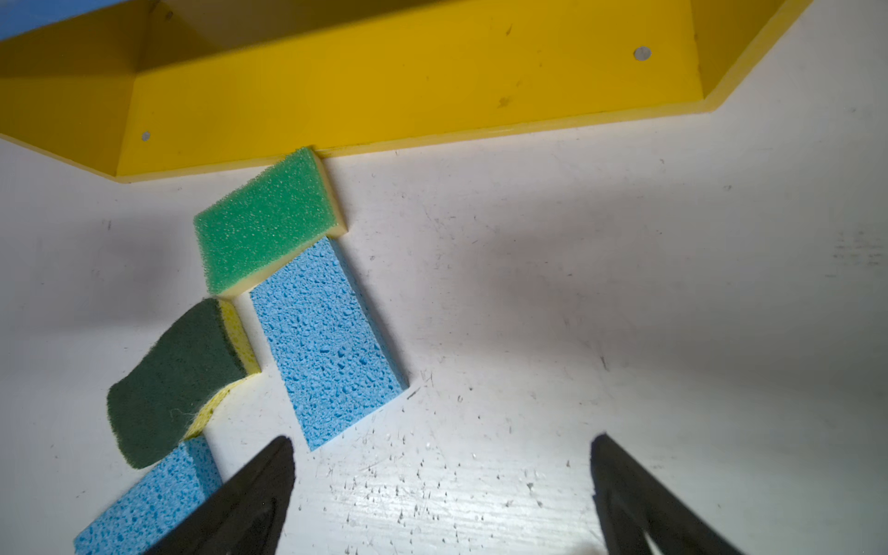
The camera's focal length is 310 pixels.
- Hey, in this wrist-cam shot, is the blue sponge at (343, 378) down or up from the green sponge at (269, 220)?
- down
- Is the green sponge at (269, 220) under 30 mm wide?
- no
